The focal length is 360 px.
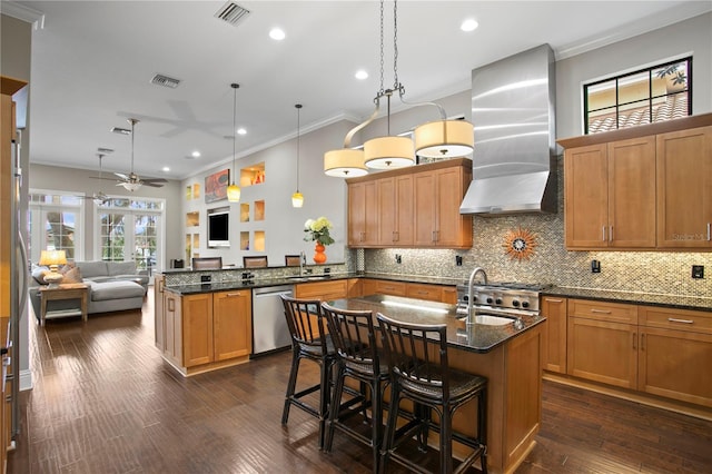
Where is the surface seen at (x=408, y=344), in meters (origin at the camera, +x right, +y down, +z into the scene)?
(0.37, 0.75, 2.51)

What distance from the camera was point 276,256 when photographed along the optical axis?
7.22 m

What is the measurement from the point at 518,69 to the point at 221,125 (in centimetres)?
494

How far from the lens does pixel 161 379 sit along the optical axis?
3.66 metres

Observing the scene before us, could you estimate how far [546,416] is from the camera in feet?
9.51

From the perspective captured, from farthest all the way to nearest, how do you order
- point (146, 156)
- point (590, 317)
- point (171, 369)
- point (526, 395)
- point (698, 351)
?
point (146, 156)
point (171, 369)
point (590, 317)
point (698, 351)
point (526, 395)

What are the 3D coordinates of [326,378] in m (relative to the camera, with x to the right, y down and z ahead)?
(-0.21, 1.01, 2.54)

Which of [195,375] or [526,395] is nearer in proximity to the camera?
[526,395]

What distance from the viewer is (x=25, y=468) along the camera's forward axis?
2193mm

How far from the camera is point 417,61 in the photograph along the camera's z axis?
4203 mm

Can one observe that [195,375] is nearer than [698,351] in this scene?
No

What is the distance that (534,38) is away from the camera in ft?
12.4

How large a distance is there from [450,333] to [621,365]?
222 cm

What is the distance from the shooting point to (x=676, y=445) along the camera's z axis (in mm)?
2479

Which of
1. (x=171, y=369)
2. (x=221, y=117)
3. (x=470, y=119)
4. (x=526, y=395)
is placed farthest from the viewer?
(x=221, y=117)

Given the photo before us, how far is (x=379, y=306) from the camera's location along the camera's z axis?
113 inches

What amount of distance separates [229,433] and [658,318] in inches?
141

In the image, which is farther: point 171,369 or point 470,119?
point 470,119

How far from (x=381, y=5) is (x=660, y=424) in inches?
163

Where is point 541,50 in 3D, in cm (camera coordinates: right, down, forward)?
(202, -203, 389)

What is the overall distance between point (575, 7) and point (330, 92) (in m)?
2.99

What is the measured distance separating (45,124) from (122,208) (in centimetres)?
444

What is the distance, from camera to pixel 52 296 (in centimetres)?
610
